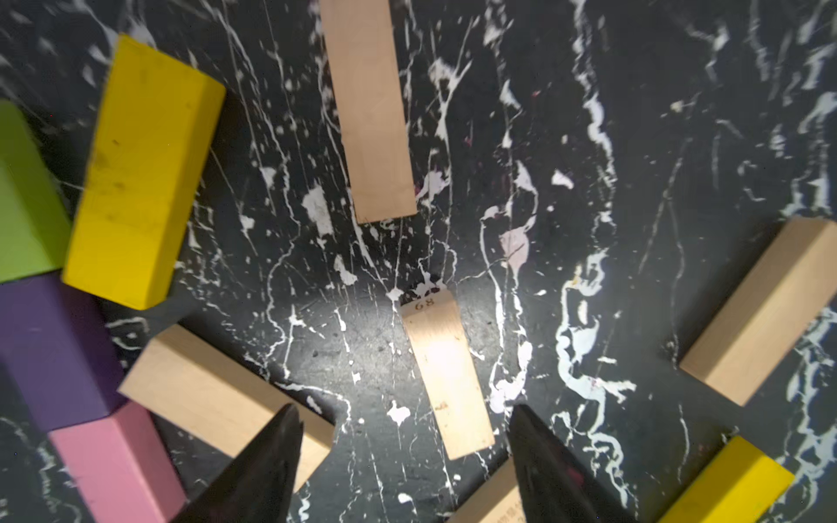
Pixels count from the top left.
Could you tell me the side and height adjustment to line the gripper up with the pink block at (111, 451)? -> 0.133 m to the left and 0.043 m down
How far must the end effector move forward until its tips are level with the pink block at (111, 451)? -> roughly 0.017 m
